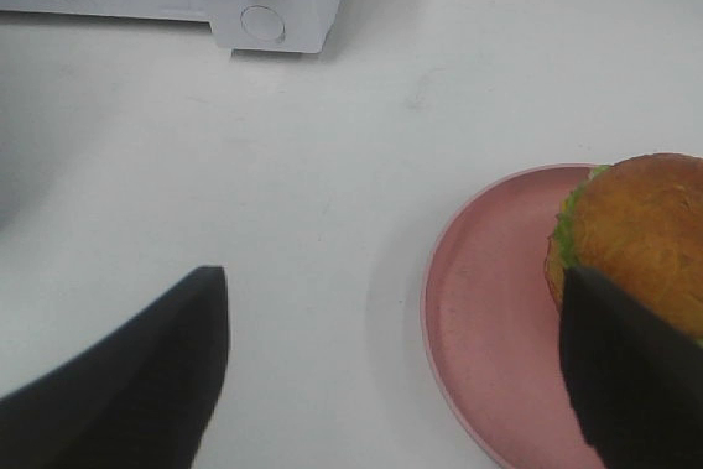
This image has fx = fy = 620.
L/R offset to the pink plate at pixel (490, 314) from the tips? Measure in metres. It's 0.061 metres right.
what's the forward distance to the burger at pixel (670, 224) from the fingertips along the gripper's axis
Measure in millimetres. 170 millimetres along the approach axis.
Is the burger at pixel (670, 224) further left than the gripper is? no
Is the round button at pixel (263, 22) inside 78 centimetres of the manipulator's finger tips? yes
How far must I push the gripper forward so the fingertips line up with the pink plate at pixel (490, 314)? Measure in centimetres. 20.9 centimetres forward.
